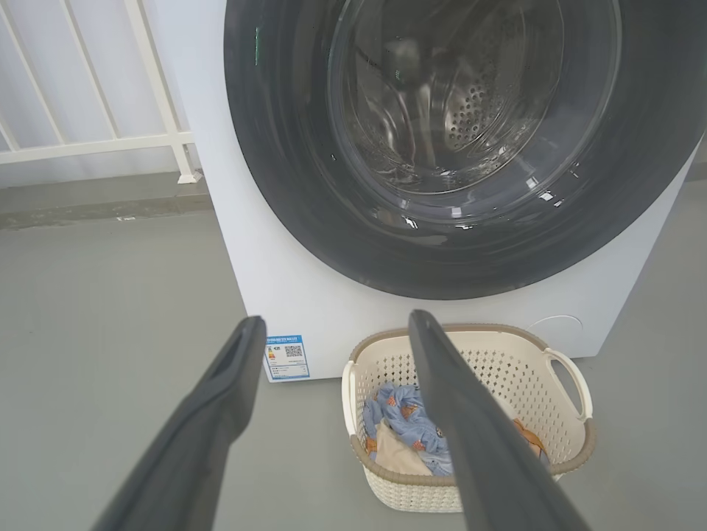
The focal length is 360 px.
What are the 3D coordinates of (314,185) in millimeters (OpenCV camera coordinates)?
(-42, -86, 391)

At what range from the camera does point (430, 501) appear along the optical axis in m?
0.419

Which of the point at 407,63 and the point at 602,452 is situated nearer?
the point at 407,63

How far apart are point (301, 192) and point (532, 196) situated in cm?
27.4

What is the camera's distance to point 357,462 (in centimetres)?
52.4

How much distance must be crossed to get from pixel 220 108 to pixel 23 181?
138.0cm

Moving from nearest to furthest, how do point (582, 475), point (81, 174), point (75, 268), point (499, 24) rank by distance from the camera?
point (499, 24) < point (582, 475) < point (75, 268) < point (81, 174)

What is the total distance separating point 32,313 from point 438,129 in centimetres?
98.6

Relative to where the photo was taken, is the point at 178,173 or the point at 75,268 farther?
the point at 178,173

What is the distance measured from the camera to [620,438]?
529mm

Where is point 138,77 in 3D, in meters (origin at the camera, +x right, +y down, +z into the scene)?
(-0.630, -0.551, 1.025)

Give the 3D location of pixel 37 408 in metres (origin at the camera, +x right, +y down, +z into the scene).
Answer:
(-0.557, 0.252, 0.617)

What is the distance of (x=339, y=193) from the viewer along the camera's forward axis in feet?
1.327

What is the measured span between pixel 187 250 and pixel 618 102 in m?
1.004

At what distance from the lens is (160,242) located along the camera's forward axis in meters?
1.073

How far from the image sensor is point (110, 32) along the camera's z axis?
3.113 feet

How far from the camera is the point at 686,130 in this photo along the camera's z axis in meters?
0.352

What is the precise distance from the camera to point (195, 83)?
34.4cm

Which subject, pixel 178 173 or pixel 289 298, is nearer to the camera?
pixel 289 298

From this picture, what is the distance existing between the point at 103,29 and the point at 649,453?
4.913 feet

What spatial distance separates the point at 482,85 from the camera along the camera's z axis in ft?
1.344

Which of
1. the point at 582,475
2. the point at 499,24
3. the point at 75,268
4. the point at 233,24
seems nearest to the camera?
the point at 233,24

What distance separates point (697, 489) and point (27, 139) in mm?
1769
